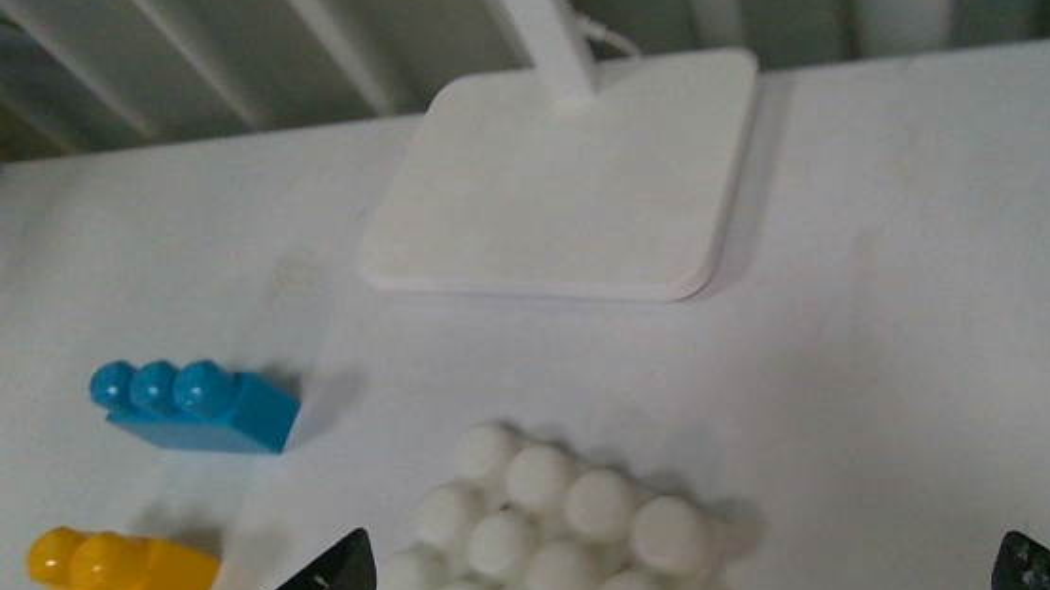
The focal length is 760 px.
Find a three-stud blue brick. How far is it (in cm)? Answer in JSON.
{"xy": [199, 409], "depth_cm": 39.2}
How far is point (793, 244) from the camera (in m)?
0.377
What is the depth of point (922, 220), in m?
0.358
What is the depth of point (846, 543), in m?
0.295
